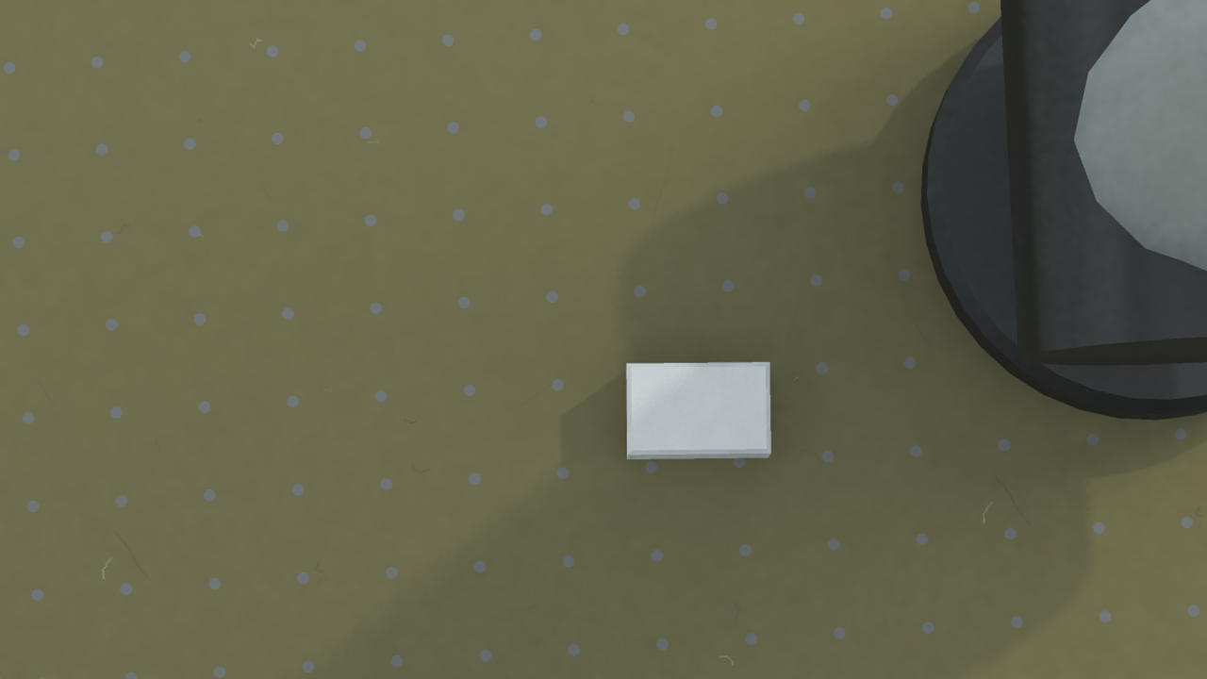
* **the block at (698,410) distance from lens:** 137 cm
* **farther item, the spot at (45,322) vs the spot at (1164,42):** The spot at (45,322)
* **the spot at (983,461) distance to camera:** 139 cm
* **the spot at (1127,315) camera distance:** 123 cm
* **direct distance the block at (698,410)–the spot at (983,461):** 9 cm
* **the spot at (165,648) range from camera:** 139 cm
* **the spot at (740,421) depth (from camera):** 137 cm
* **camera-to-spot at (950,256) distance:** 136 cm
